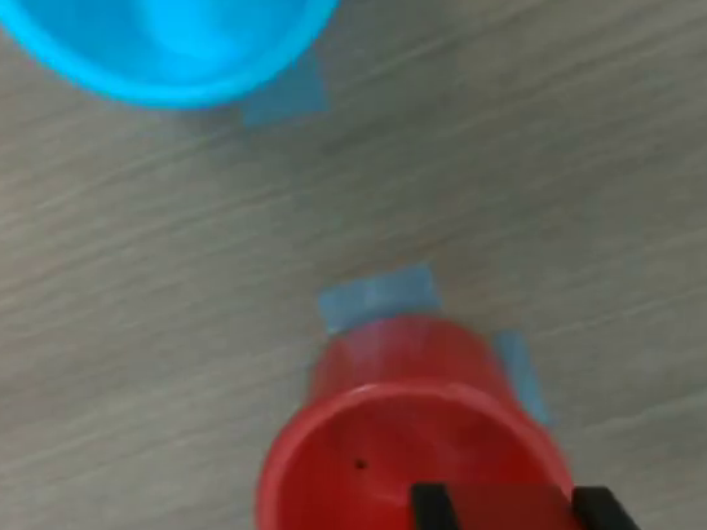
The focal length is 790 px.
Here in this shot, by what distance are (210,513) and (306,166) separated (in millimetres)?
151

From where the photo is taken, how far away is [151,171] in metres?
0.285

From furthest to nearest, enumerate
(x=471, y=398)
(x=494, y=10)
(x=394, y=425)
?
(x=394, y=425), (x=494, y=10), (x=471, y=398)

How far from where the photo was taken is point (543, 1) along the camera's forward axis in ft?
0.851

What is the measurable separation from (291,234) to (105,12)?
0.096 meters

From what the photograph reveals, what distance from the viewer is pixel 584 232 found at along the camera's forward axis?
0.281 m

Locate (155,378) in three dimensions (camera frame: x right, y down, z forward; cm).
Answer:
(-7.7, 4.4, 31.0)

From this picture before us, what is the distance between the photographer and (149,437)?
0.318 metres

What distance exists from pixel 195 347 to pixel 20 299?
0.069m

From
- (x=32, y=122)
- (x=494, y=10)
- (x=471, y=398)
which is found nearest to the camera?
(x=471, y=398)

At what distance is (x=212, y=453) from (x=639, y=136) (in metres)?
0.200

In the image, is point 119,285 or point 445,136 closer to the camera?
point 445,136

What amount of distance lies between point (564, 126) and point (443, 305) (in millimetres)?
77

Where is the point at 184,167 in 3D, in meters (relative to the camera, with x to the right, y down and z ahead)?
(-0.061, -0.035, 0.283)

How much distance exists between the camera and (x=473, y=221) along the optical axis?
0.283 m

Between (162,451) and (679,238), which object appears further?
(162,451)

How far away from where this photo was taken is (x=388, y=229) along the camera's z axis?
286 mm

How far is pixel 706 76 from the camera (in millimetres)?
263

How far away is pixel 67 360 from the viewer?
0.310 meters

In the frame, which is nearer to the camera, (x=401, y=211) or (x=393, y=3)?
(x=393, y=3)

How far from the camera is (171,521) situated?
32.9 cm

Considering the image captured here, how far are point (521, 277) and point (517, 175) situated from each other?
38 mm

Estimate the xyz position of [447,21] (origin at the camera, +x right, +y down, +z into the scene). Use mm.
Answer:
(31, -81, 263)
